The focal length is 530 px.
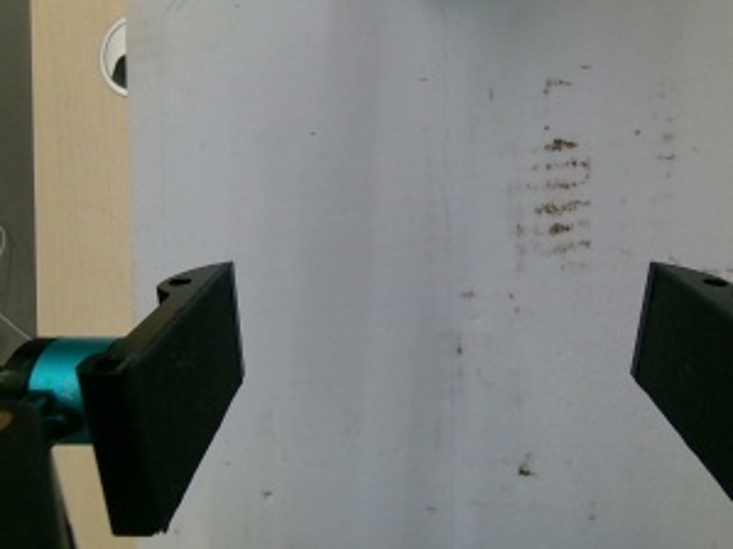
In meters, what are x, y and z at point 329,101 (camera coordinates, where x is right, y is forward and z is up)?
(-0.021, 0.316, 0.102)

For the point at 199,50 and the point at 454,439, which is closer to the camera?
the point at 454,439

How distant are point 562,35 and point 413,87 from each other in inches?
3.35

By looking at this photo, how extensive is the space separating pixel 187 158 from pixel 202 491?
0.210m

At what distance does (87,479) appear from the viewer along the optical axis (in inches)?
14.92

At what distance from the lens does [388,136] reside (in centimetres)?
30.8

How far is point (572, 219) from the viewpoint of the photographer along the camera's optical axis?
0.284 metres

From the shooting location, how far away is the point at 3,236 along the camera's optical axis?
1.192 meters

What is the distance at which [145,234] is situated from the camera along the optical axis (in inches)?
13.62

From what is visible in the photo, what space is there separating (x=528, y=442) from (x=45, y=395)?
26.5 cm

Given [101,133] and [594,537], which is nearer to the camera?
[594,537]

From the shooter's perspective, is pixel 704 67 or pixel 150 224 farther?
pixel 150 224

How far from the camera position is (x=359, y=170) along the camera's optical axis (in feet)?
1.024

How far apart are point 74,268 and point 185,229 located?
104 millimetres

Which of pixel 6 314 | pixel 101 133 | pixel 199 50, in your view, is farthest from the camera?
pixel 6 314

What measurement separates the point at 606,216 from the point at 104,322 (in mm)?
332

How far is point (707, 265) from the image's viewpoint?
26.9 centimetres

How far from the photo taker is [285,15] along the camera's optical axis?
1.056ft

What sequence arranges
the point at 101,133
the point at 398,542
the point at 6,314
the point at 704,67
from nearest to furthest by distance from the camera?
the point at 704,67
the point at 398,542
the point at 101,133
the point at 6,314

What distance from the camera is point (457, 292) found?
0.299m

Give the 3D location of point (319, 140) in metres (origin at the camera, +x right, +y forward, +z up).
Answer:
(-0.027, 0.318, 0.079)

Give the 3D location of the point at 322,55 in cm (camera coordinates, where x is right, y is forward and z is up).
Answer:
(-2.6, 31.7, 12.9)

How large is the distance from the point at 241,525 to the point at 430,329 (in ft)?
0.567
